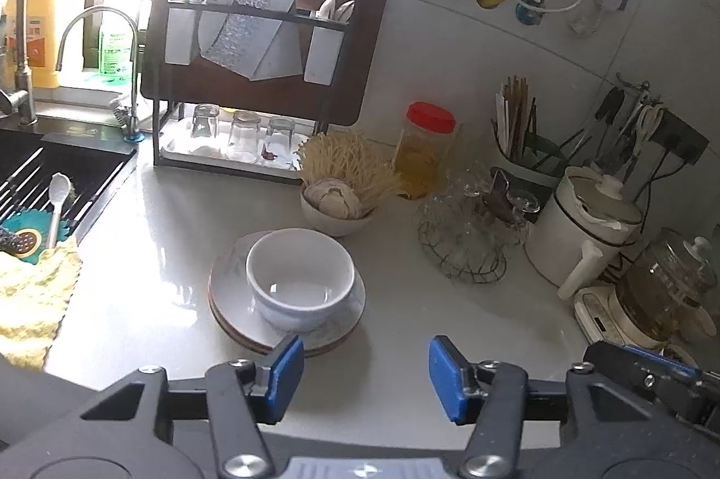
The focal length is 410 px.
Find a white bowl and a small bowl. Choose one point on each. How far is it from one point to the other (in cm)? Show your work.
White bowl: at (300, 273), depth ≈ 50.2 cm
Small bowl: at (312, 213), depth ≈ 57.5 cm
Difference in the image plane ≈ 8.0 cm
Depth difference = 57.5 - 50.2 = 7.3 cm
Distance = sqrt(difference in the image plane^2 + depth difference^2) = sqrt(8.0^2 + 7.3^2) = 10.8 cm
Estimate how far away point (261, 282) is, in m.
0.465
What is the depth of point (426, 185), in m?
0.777
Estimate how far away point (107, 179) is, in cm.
59.8
